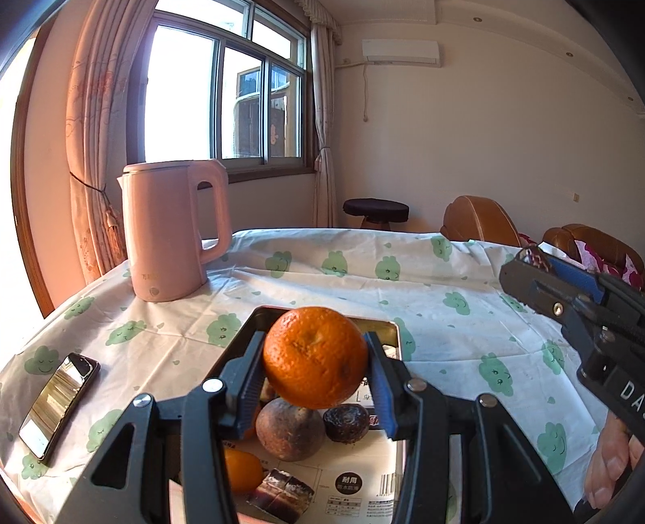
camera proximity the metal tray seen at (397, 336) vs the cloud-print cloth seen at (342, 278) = metal tray
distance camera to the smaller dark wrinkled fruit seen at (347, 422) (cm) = 15
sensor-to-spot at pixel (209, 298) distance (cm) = 34
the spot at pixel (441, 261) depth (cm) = 42
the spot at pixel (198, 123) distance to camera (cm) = 113
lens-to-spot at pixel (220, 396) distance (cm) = 7
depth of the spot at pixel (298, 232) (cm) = 47
